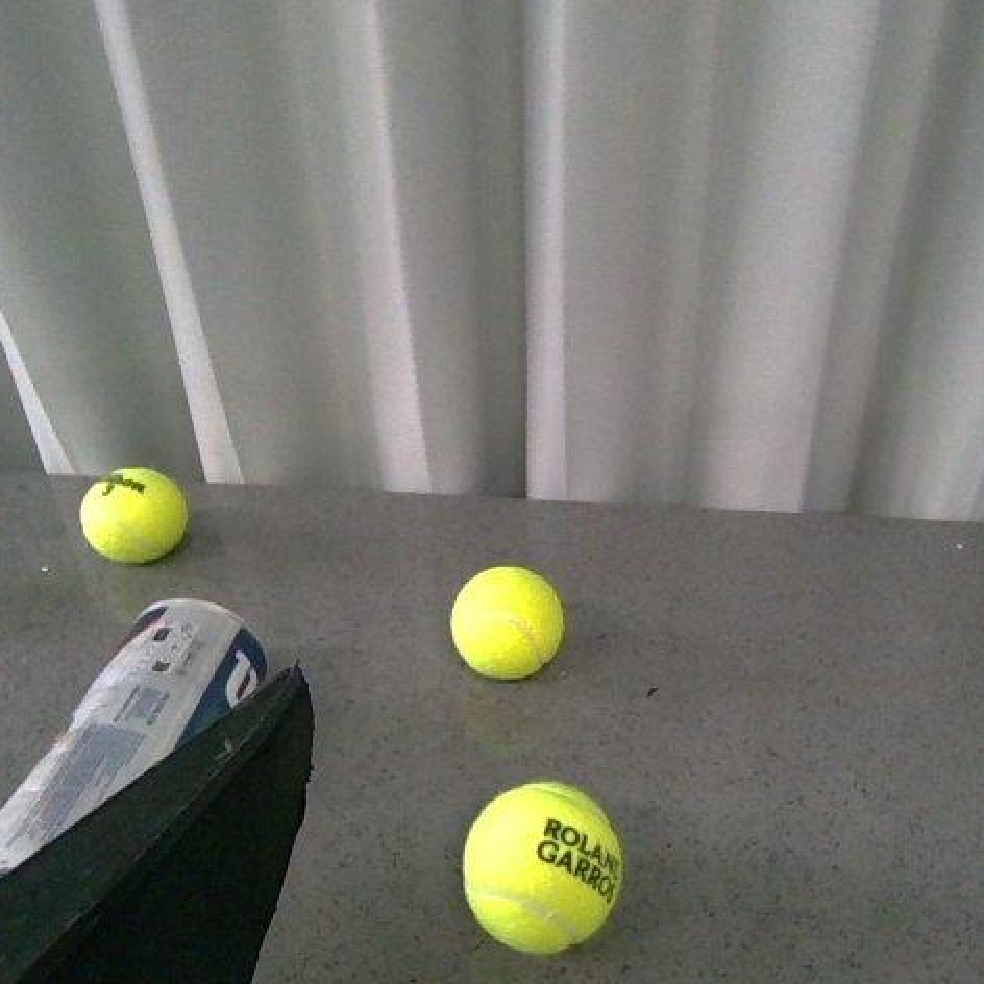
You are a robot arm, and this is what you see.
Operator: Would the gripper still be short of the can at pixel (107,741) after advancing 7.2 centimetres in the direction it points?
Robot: Yes
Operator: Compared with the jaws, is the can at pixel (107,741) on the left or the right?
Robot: Left
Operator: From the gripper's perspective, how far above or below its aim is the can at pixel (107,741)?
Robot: Down by 18.4 centimetres
